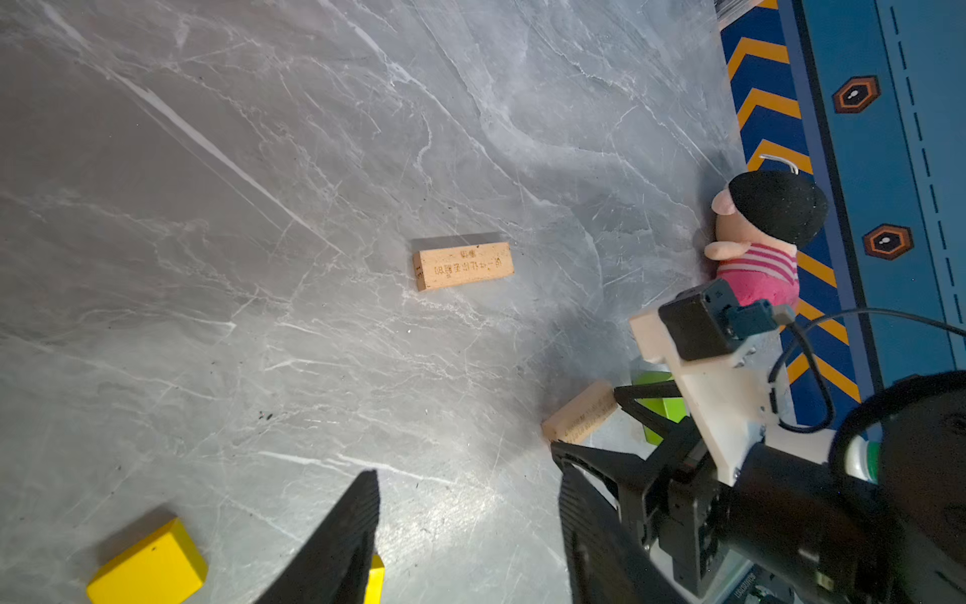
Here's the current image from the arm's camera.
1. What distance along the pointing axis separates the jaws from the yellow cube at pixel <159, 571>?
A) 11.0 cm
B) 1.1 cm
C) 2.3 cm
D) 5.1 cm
C
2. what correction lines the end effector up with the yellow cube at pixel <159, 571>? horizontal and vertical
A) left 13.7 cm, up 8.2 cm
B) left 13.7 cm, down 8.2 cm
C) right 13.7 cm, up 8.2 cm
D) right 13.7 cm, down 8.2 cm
B
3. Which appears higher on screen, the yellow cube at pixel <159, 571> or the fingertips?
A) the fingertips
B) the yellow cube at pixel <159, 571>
A
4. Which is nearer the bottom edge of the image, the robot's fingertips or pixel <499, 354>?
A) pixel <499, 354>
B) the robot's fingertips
B
